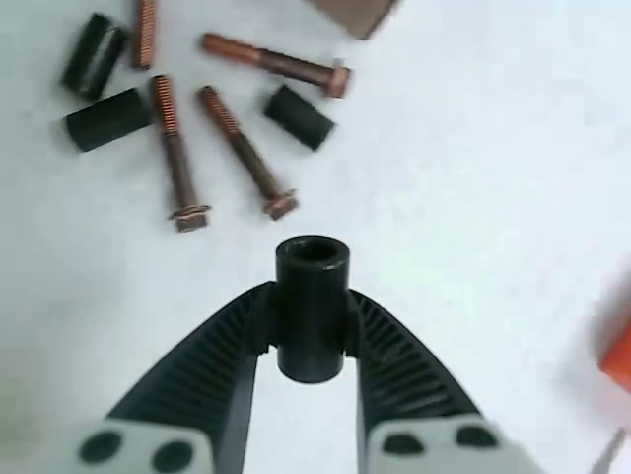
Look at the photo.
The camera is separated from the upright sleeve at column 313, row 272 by 12.2cm.
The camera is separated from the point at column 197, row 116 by 21.9cm.
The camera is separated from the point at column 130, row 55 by 21.3cm.
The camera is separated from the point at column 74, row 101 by 20.9cm.
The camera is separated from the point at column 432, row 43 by 23.7cm.
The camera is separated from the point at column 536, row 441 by 25.9cm.
